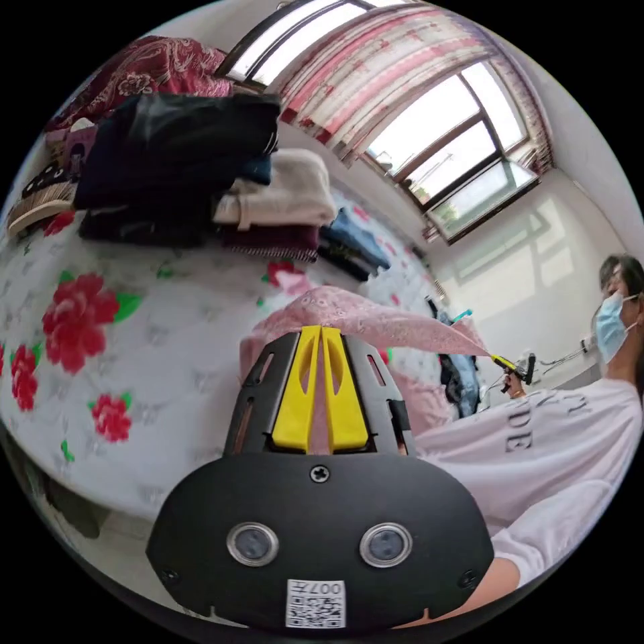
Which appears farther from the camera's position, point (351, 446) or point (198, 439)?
point (198, 439)

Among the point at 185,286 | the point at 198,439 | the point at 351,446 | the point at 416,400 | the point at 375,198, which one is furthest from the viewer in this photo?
the point at 375,198

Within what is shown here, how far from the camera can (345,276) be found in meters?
0.717

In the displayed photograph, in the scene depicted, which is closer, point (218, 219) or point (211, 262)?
point (218, 219)

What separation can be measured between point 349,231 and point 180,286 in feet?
1.803

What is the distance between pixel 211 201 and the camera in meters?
0.308

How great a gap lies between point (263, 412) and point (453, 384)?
3.810ft

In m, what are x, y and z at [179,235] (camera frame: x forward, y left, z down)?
(0.314, 0.317, -0.201)

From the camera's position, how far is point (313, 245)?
18.05 inches

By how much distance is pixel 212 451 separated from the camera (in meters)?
0.232

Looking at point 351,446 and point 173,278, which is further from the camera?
point 173,278

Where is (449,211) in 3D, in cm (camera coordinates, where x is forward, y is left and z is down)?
(166.3, -148.2, -135.1)

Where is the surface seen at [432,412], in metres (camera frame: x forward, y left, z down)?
(0.671, -0.462, 0.362)

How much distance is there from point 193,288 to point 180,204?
17.6cm

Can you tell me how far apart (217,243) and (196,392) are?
37.0 cm

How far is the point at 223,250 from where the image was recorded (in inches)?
16.63

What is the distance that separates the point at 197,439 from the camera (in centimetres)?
22.8

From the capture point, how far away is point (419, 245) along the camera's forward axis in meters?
2.090

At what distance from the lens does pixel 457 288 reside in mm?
1824

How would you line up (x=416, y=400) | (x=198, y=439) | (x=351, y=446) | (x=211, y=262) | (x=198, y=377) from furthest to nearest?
(x=416, y=400)
(x=211, y=262)
(x=198, y=377)
(x=198, y=439)
(x=351, y=446)

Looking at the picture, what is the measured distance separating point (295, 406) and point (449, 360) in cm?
119.4

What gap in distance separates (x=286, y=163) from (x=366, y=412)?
1.807ft

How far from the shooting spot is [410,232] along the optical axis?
6.310 feet
